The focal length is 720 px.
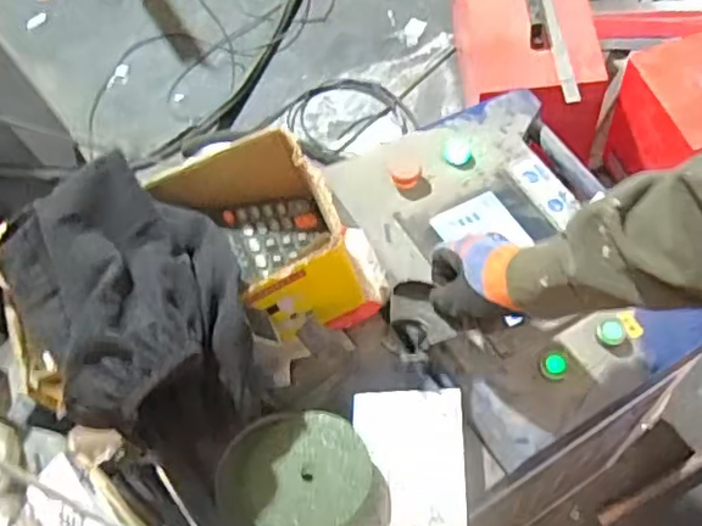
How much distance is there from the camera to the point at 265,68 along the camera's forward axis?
1.765 metres

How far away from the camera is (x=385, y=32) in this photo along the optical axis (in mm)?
1817

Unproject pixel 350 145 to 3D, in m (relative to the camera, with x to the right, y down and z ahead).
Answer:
(0.008, -0.267, 1.662)

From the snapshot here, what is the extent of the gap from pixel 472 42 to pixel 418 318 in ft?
2.644

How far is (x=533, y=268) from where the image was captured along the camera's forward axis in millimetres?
568

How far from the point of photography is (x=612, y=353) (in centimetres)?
68.9

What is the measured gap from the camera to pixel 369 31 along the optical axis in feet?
5.957

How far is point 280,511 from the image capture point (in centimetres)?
59.7

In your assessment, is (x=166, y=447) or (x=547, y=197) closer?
(x=166, y=447)

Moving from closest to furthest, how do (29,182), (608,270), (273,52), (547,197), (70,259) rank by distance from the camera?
(608,270) < (70,259) < (547,197) < (29,182) < (273,52)

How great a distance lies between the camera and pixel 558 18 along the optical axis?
1336mm

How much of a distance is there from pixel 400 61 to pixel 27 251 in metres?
1.291

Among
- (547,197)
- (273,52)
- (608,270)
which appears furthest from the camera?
(273,52)

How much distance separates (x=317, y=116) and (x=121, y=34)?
0.583 metres

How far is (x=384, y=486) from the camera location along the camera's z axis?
2.041 ft

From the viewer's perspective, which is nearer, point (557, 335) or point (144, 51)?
point (557, 335)

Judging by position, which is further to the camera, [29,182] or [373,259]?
[29,182]

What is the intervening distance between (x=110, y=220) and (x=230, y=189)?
14.2 centimetres

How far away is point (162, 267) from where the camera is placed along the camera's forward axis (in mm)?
609

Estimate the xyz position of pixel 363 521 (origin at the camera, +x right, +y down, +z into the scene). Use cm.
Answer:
(1.4, 21.7, 60.2)

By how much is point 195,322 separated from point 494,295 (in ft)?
0.788

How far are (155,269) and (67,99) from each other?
1.330m

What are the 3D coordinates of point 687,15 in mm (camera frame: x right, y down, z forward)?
(811, -594, 1651)
